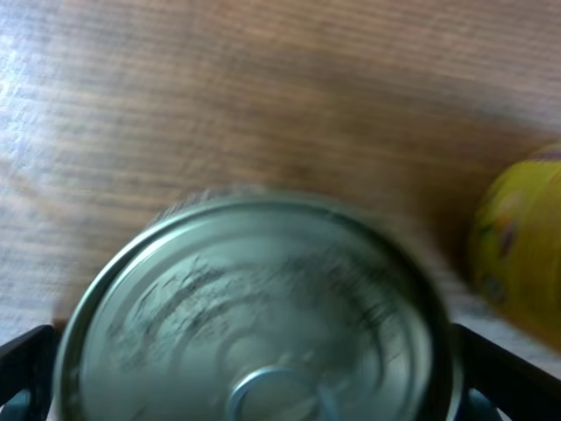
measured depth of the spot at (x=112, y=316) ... 75 millimetres.
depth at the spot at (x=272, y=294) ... 77 millimetres.
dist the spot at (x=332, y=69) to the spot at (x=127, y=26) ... 52 millimetres.
